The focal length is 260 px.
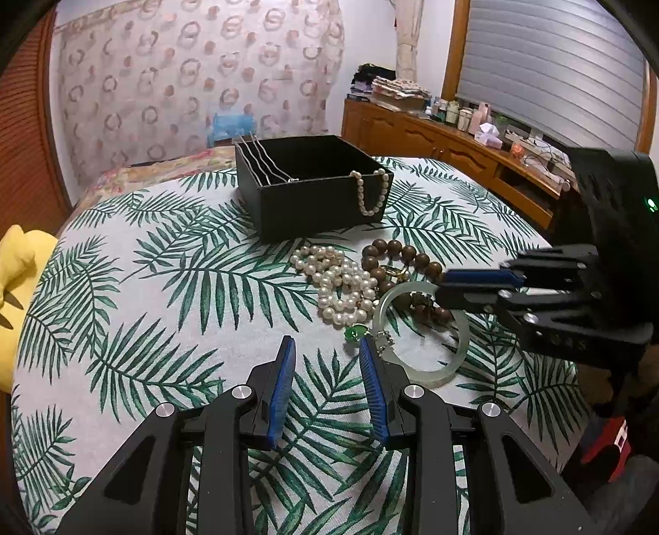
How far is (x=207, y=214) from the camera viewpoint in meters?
0.249

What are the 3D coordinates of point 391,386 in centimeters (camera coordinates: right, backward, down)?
(2.2, -8.4, 4.3)

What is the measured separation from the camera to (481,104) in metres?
1.149

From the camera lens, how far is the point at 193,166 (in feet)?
3.496

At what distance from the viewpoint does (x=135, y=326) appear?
0.475ft

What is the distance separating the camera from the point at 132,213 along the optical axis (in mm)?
245

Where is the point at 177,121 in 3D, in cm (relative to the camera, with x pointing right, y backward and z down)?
(-114.3, -147.7, -112.3)

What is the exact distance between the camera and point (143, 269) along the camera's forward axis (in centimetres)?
18.4

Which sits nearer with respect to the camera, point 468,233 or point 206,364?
point 206,364

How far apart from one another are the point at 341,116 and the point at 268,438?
2.460 meters

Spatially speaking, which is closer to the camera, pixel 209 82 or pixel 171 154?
pixel 209 82

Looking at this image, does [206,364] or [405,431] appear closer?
[405,431]

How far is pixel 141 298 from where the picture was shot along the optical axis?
0.163 m

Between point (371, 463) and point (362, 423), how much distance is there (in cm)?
2.5

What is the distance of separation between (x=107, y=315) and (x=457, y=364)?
0.263m

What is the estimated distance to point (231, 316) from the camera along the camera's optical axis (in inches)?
6.51

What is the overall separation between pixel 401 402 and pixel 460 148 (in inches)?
58.70

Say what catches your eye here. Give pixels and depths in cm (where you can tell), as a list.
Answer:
- pearl strand (360, 195)
- pale jade bangle (453, 363)
- wooden bead string (407, 253)
- black box (320, 211): 22.1 cm
- small green pendant (355, 332)
- leaf-print cloth (161, 262): 19.3 cm
